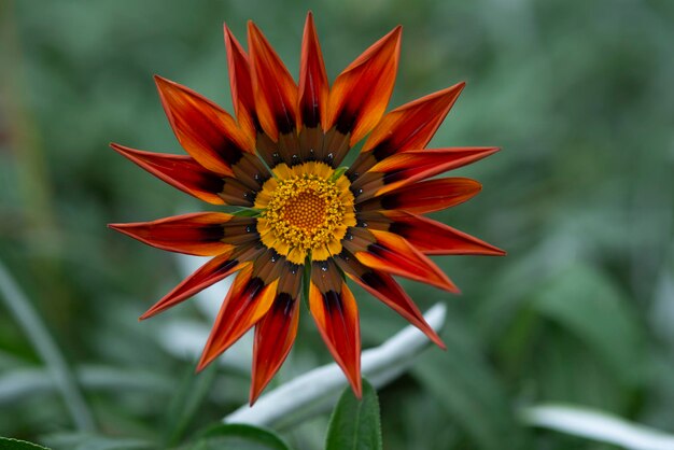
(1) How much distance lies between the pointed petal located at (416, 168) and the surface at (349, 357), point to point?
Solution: 39 mm.
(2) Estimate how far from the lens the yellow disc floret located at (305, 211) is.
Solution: 252 mm.
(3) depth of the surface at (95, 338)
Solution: 392 mm.
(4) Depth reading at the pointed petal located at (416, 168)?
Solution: 233 mm.
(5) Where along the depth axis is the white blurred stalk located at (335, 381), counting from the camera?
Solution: 264 mm.
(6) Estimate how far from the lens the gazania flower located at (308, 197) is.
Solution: 253 mm.
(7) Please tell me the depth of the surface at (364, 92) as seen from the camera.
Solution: 238 mm.
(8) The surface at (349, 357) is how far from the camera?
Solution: 226 mm.
